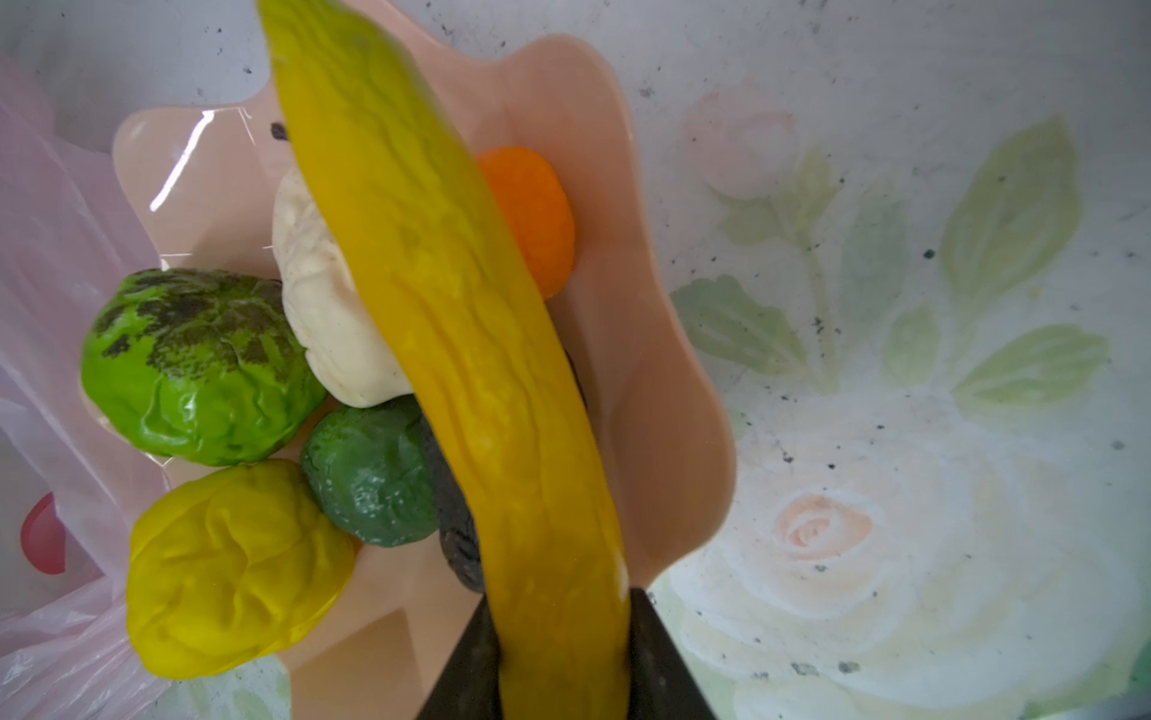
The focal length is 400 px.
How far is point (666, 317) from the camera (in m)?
0.107
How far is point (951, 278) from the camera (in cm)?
13.3
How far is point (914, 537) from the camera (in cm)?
14.1
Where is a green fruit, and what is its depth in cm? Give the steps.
Position in the image: (198, 376)
Edges: (188, 459), (222, 271)
Apparent size = √((222 - 188)² + (459 - 271)²) = 191 px
Real size ≈ 6.6 cm
Distance from the camera = focal length × real size / apparent size = 400 × 6.6 / 191 = 13.8 cm
